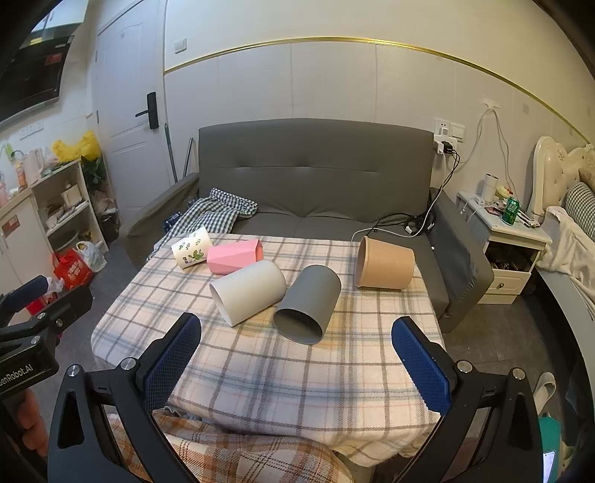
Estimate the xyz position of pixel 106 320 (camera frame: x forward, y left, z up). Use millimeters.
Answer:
(305, 359, -133)

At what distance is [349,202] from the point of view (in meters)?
1.005

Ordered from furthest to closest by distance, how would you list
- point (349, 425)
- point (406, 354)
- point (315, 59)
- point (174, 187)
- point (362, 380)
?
point (174, 187), point (315, 59), point (362, 380), point (349, 425), point (406, 354)

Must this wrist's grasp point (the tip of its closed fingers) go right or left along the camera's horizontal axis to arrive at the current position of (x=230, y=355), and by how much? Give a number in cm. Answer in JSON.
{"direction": "left", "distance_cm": 9.3}

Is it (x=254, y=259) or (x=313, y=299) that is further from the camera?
(x=254, y=259)

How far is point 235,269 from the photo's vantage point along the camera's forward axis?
395 mm

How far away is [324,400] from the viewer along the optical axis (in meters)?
0.228

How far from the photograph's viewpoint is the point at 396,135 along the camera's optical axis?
83.6cm

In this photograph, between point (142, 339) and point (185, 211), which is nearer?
point (142, 339)

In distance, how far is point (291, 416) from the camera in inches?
8.30

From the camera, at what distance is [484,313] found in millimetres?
865

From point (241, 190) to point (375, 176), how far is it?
0.642 m

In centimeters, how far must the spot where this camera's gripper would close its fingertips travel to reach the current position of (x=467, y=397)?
9.9

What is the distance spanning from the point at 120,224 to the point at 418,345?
2.391 m

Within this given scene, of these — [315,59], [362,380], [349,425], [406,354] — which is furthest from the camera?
[315,59]

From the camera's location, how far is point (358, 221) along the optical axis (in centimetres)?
103.0

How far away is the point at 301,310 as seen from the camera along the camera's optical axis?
265mm

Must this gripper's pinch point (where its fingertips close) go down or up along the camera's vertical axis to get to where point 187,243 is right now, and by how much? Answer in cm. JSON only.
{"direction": "up", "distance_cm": 4.9}

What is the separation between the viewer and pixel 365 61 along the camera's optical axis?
746mm

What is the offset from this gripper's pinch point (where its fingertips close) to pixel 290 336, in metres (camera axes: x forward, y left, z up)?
(0.178, 0.010, -0.085)

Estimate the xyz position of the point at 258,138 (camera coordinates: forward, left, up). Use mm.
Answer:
(980, 185, 523)

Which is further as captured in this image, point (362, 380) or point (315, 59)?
point (315, 59)

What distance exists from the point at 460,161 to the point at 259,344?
4.003 ft

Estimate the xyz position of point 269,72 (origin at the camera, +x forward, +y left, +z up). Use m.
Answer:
(0.863, 0.135, 0.863)

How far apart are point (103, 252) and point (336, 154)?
6.173ft

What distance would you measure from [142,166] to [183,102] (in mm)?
609

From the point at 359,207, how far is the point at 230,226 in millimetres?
576
